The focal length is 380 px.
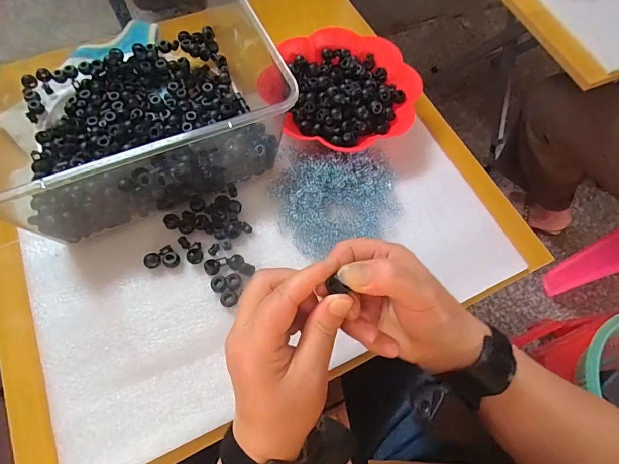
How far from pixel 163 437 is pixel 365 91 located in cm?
45.0

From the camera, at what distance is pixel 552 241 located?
3.178 feet

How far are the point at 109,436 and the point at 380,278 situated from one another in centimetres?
29.6

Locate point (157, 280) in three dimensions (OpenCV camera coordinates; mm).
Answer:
(-165, 52, 417)

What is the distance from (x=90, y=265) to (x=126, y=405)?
0.154m

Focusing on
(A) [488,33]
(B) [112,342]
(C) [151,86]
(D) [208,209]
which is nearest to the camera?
(B) [112,342]

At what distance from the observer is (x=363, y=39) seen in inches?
20.81

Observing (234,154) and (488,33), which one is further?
(488,33)

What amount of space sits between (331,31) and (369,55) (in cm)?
6.2

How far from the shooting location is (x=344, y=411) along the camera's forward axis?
1.679 ft

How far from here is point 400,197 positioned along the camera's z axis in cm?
47.4

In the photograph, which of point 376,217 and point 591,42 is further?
point 591,42

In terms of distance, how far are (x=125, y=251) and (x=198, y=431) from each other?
0.669 feet

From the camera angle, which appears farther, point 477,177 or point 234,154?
point 477,177

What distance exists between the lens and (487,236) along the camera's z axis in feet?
1.501

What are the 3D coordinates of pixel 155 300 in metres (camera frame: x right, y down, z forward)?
(-0.165, 0.073, 0.408)

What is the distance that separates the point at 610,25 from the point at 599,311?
63.3cm

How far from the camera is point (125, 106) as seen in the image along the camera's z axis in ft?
1.619

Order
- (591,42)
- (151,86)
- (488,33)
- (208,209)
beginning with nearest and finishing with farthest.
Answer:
(208,209) → (151,86) → (591,42) → (488,33)

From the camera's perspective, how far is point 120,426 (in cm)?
35.6

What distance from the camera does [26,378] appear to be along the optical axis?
38.0cm

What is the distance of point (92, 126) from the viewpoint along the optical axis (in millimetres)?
480

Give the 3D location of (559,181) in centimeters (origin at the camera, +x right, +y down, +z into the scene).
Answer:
(51.1, -10.4, 78.2)
